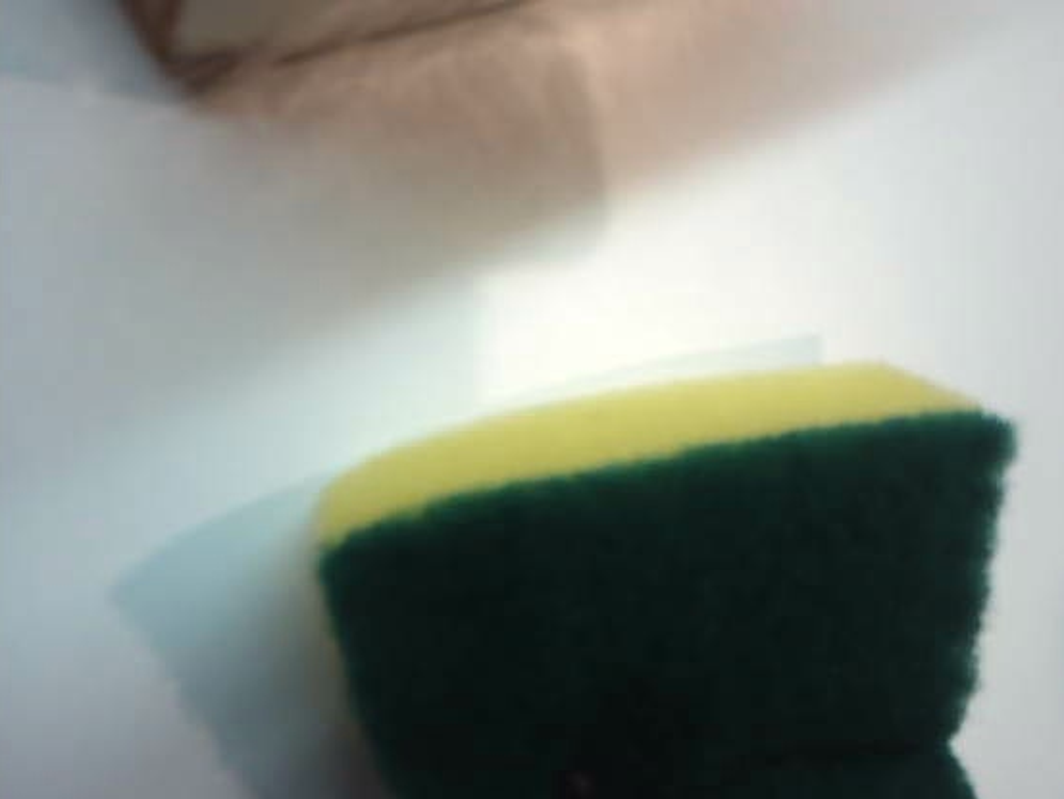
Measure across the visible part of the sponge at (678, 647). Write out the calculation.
Real span ≈ 6.8 cm
Endpoints: (343, 654), (974, 642)
Apparent span = √((974 - 343)² + (654 - 642)²) = 631 px
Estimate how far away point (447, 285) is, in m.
0.10
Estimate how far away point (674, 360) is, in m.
0.12
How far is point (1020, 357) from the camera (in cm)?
15.0
